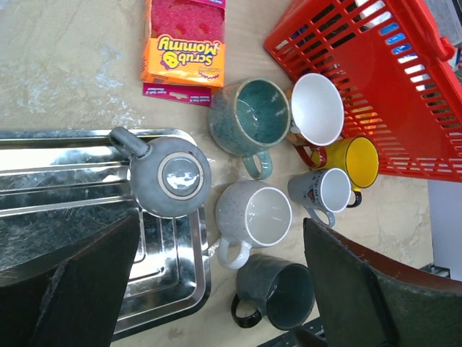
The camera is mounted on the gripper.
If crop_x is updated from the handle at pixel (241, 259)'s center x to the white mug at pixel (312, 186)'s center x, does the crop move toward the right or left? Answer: right
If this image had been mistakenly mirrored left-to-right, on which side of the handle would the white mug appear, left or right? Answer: left
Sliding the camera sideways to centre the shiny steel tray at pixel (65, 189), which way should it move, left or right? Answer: left
